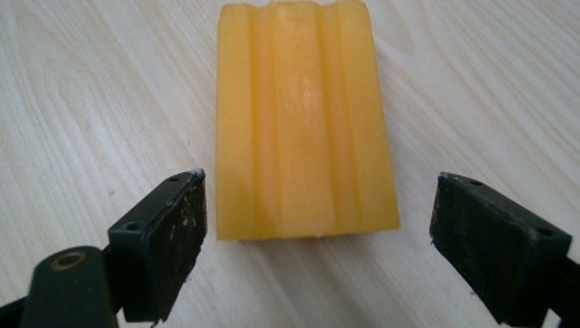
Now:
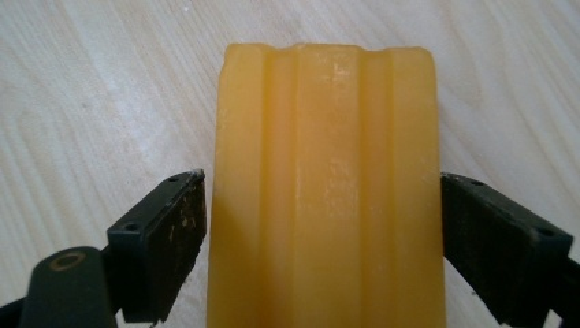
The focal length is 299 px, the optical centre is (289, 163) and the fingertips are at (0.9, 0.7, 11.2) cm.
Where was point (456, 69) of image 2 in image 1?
[387, 20]
